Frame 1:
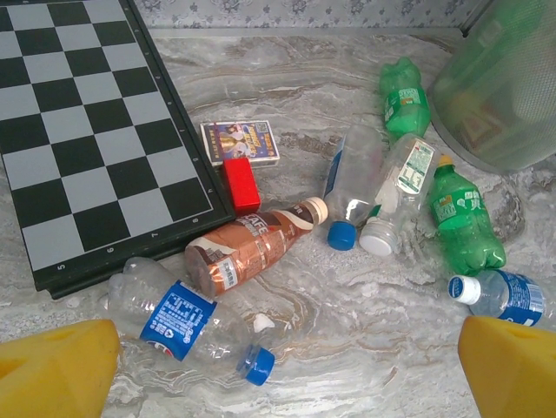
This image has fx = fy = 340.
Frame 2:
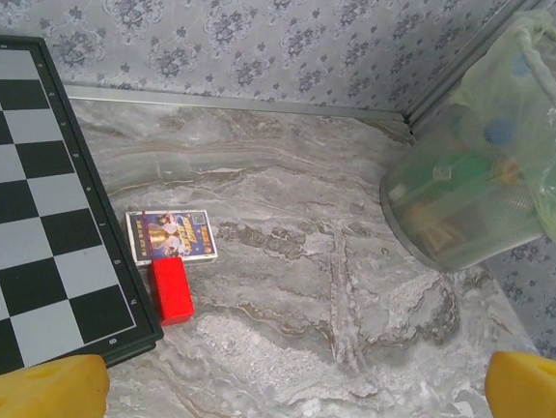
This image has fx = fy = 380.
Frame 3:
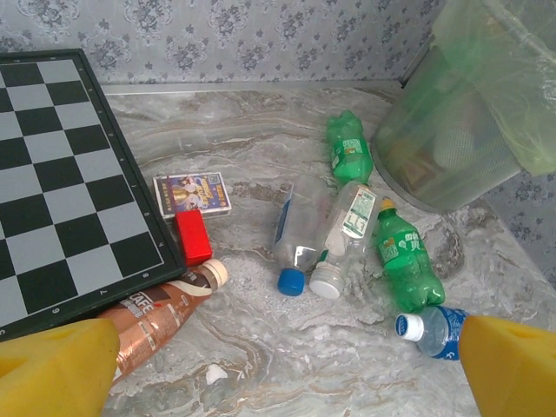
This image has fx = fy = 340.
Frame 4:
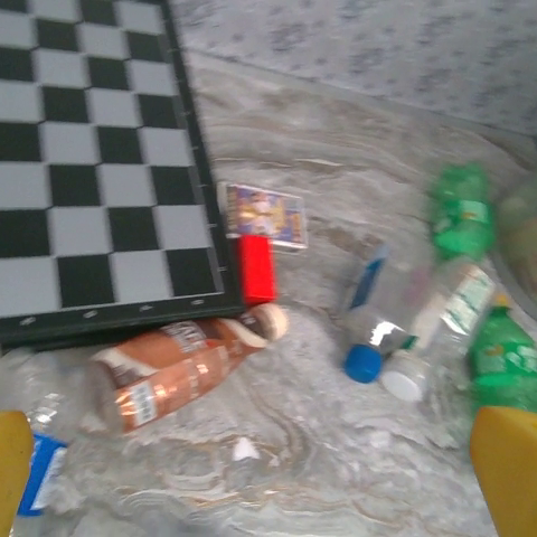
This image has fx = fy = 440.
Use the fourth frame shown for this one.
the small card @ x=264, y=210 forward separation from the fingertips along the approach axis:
13 inches.
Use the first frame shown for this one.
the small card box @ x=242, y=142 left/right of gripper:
Left.
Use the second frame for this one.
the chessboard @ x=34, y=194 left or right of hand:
Left.
